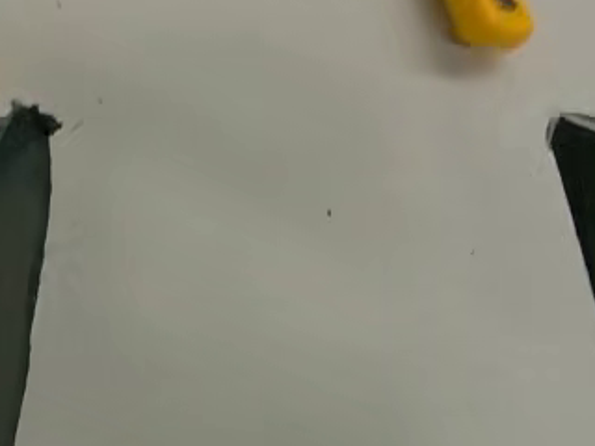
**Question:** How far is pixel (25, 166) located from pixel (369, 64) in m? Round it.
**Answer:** 0.10

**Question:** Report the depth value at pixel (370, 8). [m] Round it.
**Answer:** 0.18

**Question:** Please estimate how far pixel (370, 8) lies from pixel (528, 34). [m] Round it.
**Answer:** 0.04

